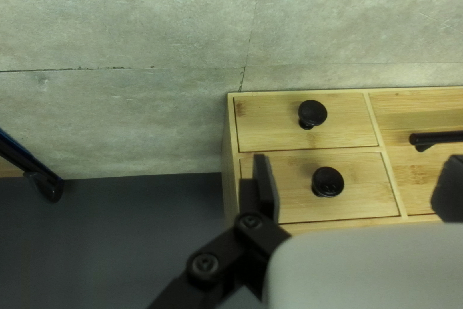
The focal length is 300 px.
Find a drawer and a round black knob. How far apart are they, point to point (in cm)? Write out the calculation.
Drawer: pixel (269, 131), depth ~ 33.0 cm
Round black knob: pixel (311, 112), depth ~ 31.6 cm
Difference in the image plane ~ 4.6 cm
Depth difference = 33.0 - 31.6 = 1.4 cm
Total distance = sqrt(difference in the image plane**2 + depth difference**2) = sqrt(4.6**2 + 1.4**2) = 4.8 cm
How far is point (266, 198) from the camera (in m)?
0.11
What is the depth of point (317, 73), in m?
0.34
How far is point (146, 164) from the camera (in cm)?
53.1
